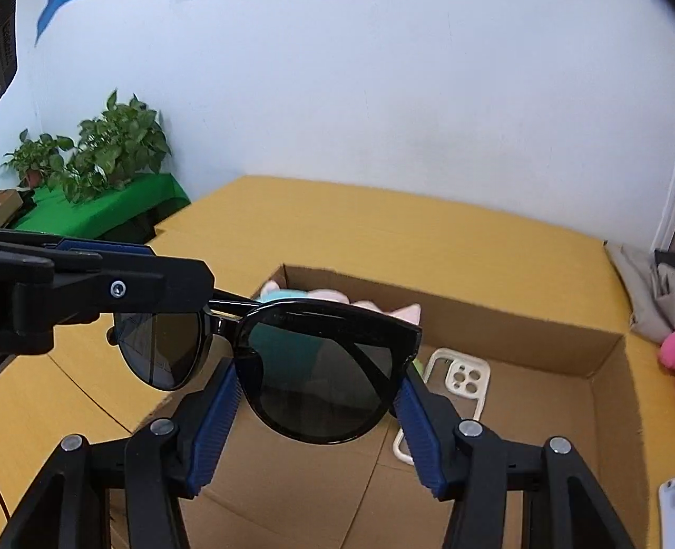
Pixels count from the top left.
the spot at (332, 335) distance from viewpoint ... 0.107 meters
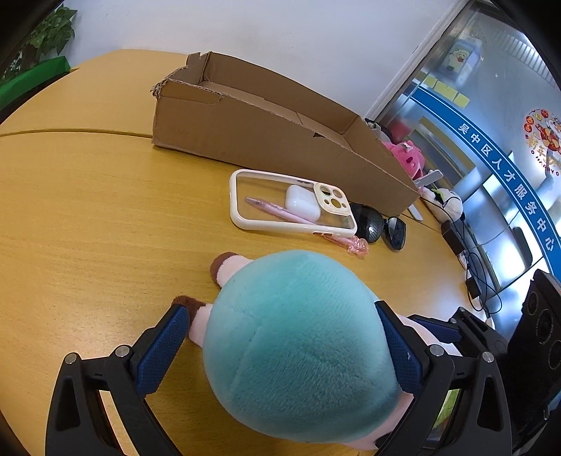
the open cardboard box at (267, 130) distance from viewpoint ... 0.209 meters
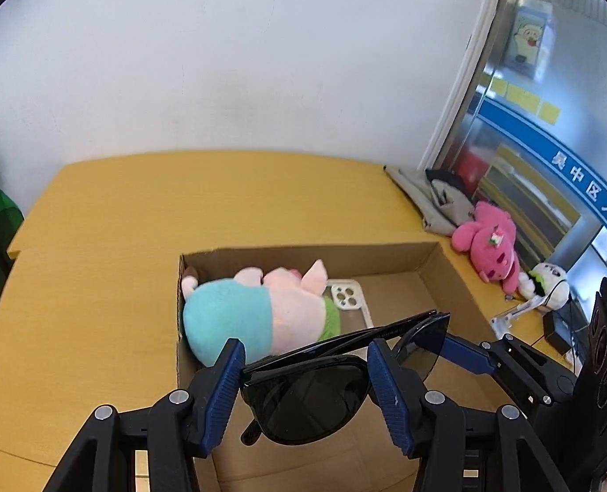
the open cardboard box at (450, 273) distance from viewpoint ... 0.448 meters
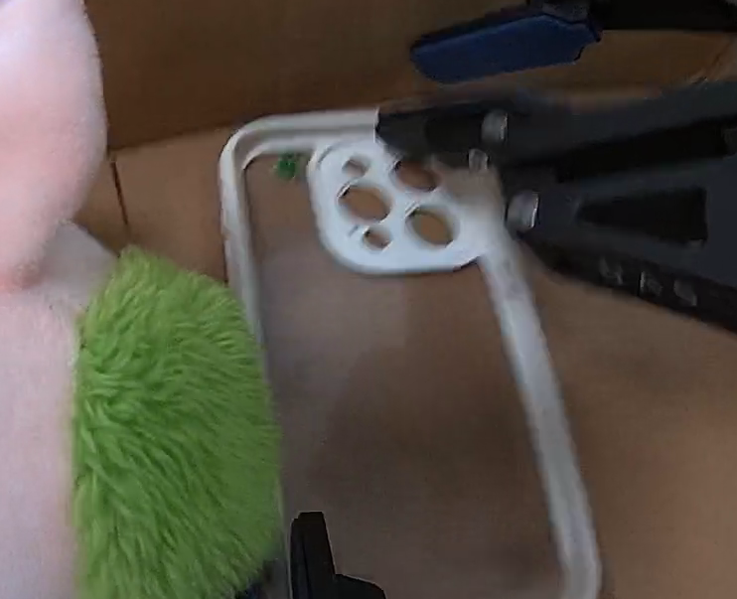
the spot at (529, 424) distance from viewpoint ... 0.145 meters
